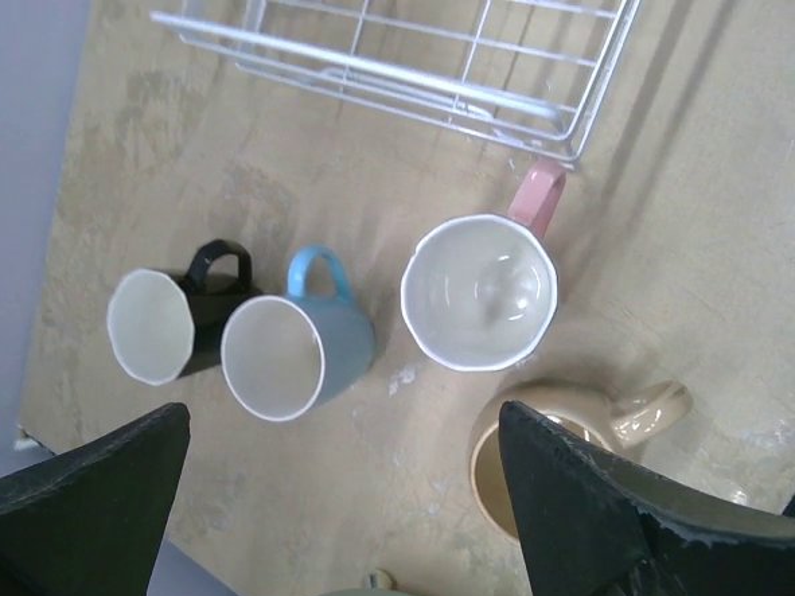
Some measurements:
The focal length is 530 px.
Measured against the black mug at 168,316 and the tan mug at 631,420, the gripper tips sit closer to the tan mug.
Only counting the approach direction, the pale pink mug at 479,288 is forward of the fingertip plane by 193 millimetres.
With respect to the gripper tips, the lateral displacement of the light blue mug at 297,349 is 50 millimetres left.
